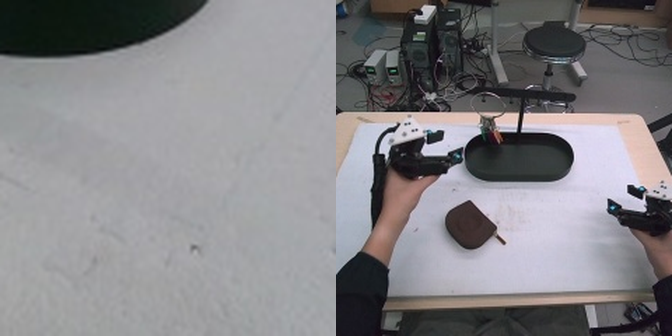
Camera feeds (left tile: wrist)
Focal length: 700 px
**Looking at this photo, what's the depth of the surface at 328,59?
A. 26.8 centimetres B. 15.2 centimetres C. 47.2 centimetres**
A

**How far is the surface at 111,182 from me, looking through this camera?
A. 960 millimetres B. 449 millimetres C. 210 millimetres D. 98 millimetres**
C

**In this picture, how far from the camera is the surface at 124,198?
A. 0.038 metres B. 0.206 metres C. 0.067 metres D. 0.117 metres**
B

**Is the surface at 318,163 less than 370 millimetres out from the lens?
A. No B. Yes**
B

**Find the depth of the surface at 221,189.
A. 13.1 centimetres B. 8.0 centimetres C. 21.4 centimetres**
C

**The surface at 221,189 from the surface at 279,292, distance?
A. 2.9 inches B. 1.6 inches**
B

